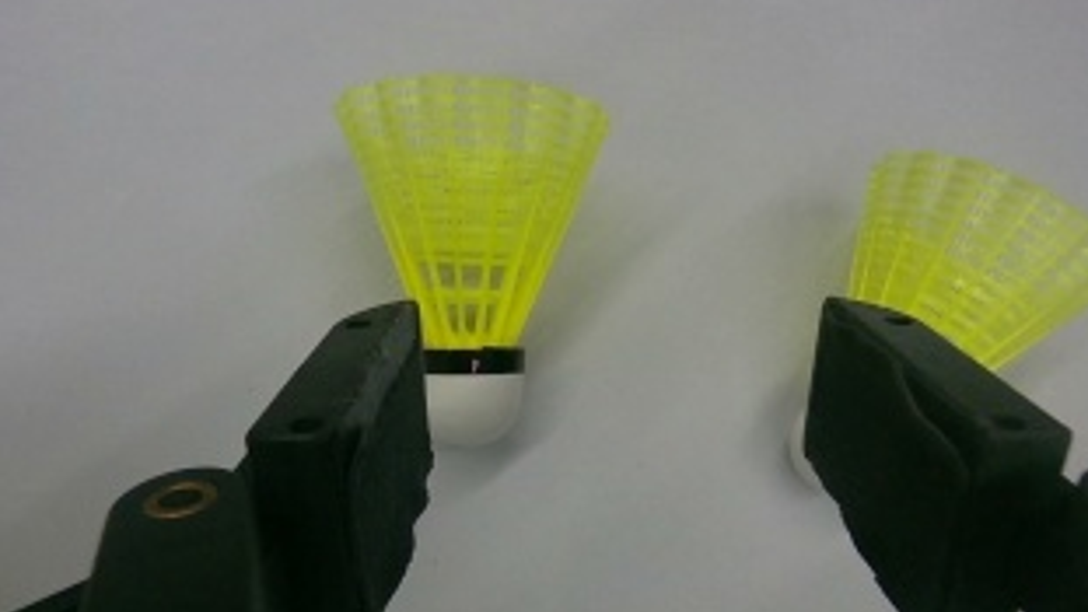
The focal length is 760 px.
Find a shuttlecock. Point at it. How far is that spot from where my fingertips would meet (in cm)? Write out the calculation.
Where the fingertips would meet: pixel (600, 356), depth ≈ 10.8 cm
Shuttlecock: pixel (984, 257), depth ≈ 17.1 cm
Ahead = object depth − fingertip depth = 17.1 − 10.8 = 6.3 cm
Right of the fingertips ≈ 9.0 cm
Down from the fingertips ≈ -2.5 cm
Straight-line distance = √(ahead² + right² + down²) = √(6.3² + 9.0² + (-2.5)²) = 11.3 cm
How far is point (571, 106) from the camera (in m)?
0.16
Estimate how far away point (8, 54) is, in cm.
20.8
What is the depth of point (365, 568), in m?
0.08
